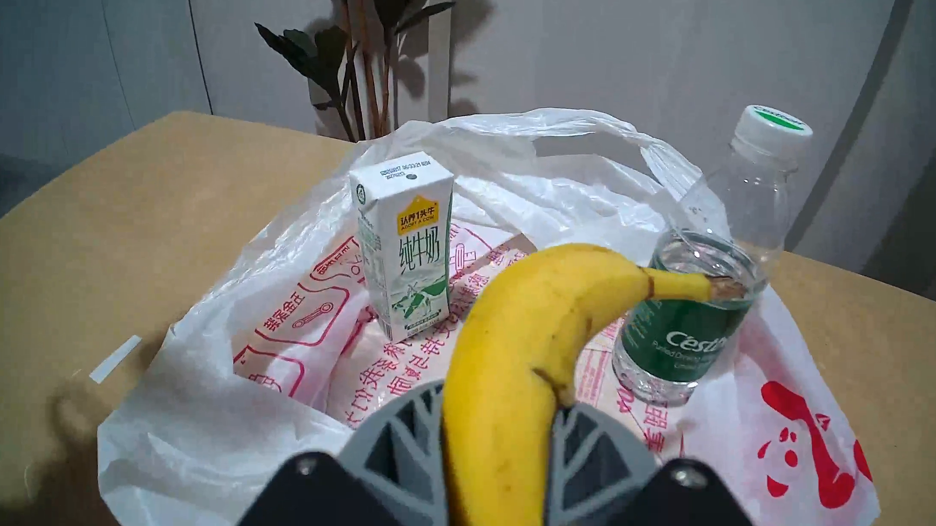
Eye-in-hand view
Determine the physical width of the carton.
A. 24.7 cm
B. 2.5 cm
C. 11.5 cm
D. 5.4 cm
Answer: D. 5.4 cm
Can you measure the banana at (519, 353) to the carton at (404, 252)?
A. 11.0 cm
B. 32.5 cm
C. 15.7 cm
D. 22.6 cm
Answer: C. 15.7 cm
Is the bottle nearer the camera than the carton, or is it the reverse?
A. the bottle
B. the carton
Answer: A. the bottle
